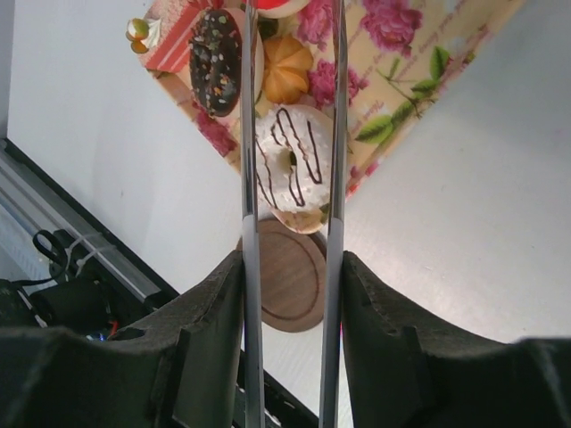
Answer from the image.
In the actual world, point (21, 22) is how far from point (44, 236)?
Straight-line distance, point (21, 22) to point (44, 236): 0.240 m.

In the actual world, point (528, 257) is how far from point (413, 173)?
Straight-line distance, point (528, 257) to point (413, 173): 0.077 m.

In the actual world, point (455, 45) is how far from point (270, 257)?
Straight-line distance, point (455, 45) to point (270, 257): 0.184 m.

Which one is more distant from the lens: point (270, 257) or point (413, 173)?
Of point (270, 257) and point (413, 173), the more distant from the viewpoint is point (270, 257).

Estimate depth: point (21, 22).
The distance from the camera to point (21, 22) is 0.434 m.

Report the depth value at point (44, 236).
The depth at point (44, 236) is 0.433 m.

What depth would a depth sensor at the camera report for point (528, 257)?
From where the picture was taken, point (528, 257) is about 0.202 m away.

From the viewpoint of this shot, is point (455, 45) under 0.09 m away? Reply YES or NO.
NO

